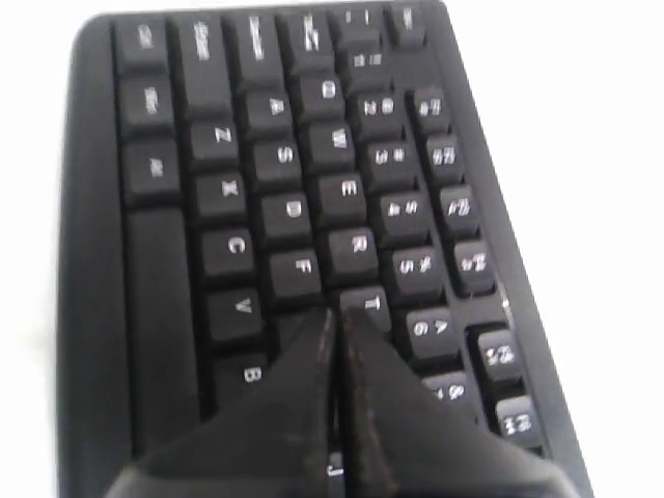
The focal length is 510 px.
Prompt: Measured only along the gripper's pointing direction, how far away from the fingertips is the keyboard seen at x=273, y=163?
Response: 62mm

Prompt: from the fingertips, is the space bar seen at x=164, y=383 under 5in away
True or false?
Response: True

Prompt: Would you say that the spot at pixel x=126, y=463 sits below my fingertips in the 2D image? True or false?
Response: True

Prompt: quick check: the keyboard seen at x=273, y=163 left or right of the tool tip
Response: Left

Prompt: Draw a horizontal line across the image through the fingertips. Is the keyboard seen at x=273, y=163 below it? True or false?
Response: False

